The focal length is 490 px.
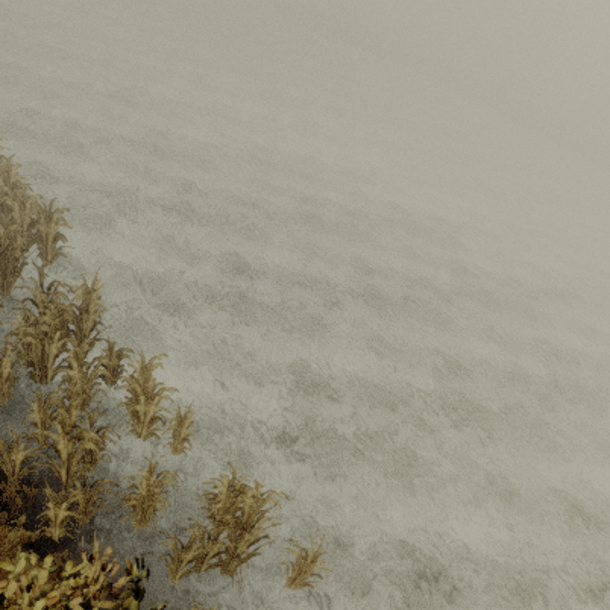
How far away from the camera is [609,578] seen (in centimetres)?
1007

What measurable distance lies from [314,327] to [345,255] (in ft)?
16.4

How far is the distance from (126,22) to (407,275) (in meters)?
31.8

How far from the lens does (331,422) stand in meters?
11.2

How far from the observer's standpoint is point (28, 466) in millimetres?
7326

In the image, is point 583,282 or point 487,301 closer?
point 487,301

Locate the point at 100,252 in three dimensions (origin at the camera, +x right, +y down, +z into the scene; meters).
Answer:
(-5.74, -1.39, 13.72)

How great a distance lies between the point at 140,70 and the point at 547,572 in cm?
3028

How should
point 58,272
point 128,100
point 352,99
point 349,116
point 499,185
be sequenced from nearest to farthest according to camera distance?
point 58,272
point 128,100
point 499,185
point 349,116
point 352,99

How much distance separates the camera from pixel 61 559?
6790 mm

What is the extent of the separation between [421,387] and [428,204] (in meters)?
15.4

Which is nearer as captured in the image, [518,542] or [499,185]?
[518,542]

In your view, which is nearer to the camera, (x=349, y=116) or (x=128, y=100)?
(x=128, y=100)

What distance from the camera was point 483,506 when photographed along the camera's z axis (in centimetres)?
1060

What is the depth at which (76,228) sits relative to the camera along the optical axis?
14.3 meters

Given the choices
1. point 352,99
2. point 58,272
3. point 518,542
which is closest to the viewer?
point 518,542

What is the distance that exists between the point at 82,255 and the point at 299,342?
20.9ft
